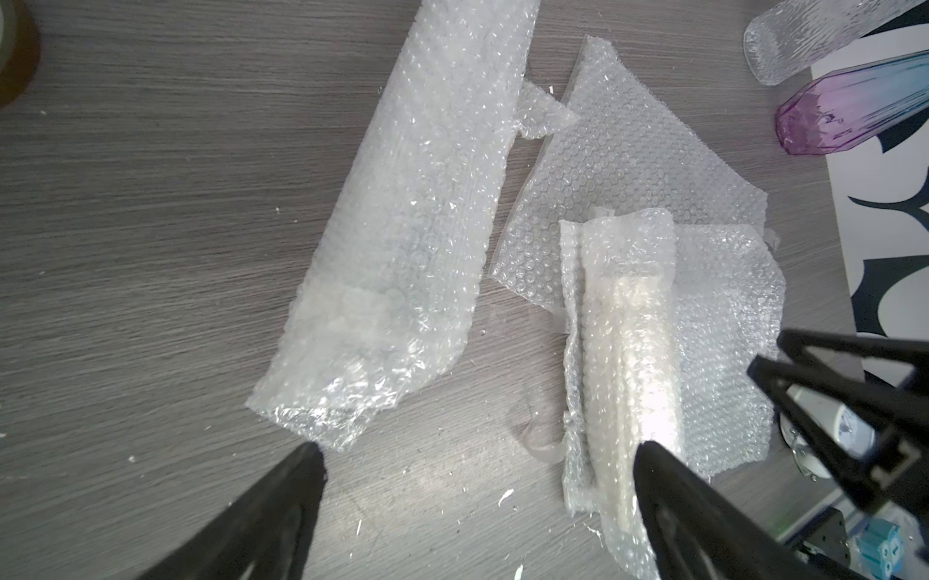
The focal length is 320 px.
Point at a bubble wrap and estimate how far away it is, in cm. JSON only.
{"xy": [375, 331], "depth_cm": 14.5}
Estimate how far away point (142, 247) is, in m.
0.188
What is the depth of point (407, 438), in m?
0.236
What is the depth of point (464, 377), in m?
0.254
